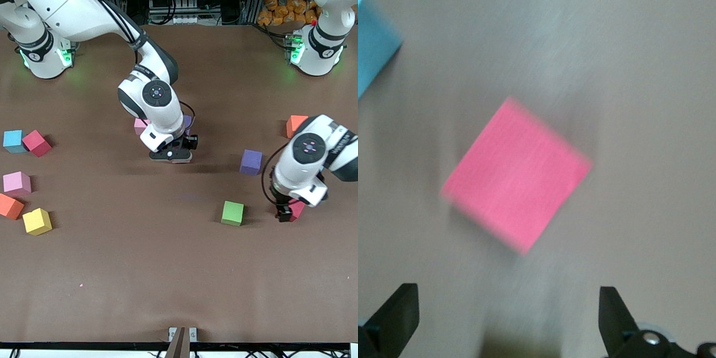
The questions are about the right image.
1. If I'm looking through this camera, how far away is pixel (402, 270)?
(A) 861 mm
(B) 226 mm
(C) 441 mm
(B)
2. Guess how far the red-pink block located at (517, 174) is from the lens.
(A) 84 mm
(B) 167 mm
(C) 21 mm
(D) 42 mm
(B)
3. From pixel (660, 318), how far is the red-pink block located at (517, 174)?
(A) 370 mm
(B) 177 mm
(B)
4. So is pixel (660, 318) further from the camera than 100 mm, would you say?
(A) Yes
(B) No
(A)
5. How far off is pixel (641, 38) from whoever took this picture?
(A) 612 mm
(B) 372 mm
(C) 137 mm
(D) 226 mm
(D)
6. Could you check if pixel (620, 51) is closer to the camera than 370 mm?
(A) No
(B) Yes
(B)
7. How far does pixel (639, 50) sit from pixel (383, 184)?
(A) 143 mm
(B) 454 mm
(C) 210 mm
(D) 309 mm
(C)
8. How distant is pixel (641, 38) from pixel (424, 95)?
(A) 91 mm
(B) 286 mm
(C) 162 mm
(C)
